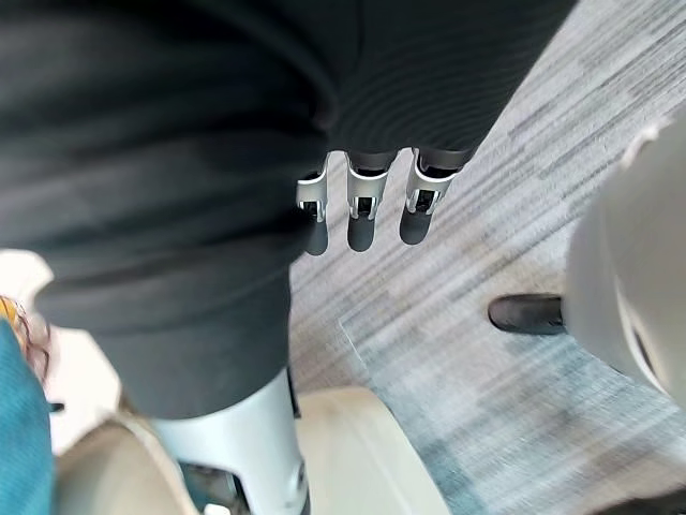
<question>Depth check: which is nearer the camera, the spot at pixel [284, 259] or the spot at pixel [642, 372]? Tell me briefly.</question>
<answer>The spot at pixel [284, 259] is closer to the camera.</answer>
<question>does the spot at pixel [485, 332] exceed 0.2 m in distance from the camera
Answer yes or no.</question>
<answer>Yes.</answer>
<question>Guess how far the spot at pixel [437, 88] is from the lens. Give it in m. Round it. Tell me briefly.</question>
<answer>I'd estimate 0.07 m.</answer>
